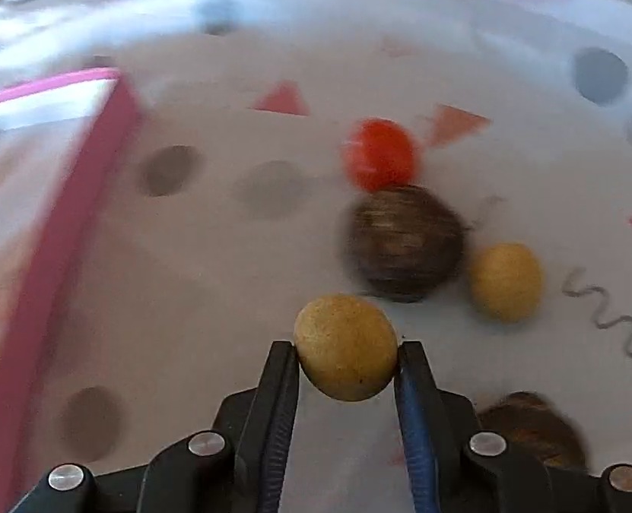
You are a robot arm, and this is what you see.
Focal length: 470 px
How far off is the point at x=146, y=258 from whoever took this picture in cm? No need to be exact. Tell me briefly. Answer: That's 20 cm.
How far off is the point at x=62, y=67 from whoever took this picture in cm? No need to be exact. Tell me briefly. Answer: That's 30 cm.
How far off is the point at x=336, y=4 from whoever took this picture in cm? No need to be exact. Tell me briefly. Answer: That's 23 cm.
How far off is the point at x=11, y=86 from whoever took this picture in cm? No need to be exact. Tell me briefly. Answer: That's 31 cm.
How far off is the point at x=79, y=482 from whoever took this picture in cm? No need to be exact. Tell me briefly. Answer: That's 7 cm.
